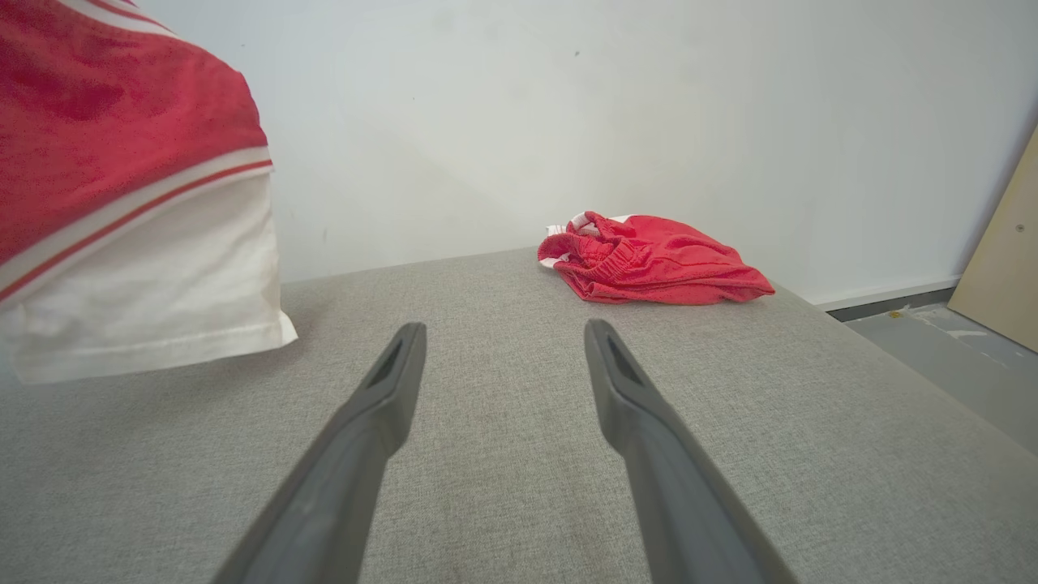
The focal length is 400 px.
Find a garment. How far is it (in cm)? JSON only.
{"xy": [636, 258], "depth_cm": 31.6}
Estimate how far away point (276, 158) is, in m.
0.521
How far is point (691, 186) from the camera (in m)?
0.646
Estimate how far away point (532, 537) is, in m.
0.177
